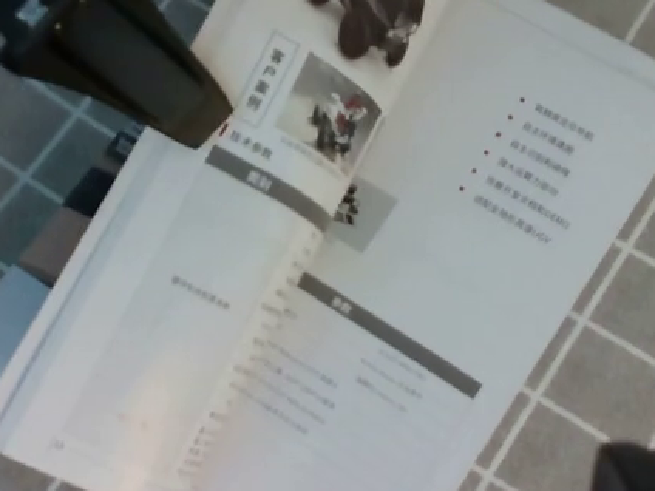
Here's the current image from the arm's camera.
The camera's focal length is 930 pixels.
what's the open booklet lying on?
the open booklet is lying on a grey tiled surface with pale grout lines.
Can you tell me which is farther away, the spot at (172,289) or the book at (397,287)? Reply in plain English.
Of the spot at (172,289) and the book at (397,287), the more distant from the viewpoint is the book at (397,287).
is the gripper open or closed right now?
it looks open
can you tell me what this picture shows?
it's a slightly blurry view of an open printed booklet with chinese text and small photos on grey tiles, with dark gripper parts at the edges.
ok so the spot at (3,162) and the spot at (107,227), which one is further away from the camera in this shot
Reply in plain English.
In this photo, of the spot at (3,162) and the spot at (107,227), the more distant one is the spot at (3,162).
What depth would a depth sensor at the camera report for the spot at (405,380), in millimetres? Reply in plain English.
Looking through the camera, the spot at (405,380) is about 395 millimetres away.
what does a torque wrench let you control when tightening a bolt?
how much torque is applied
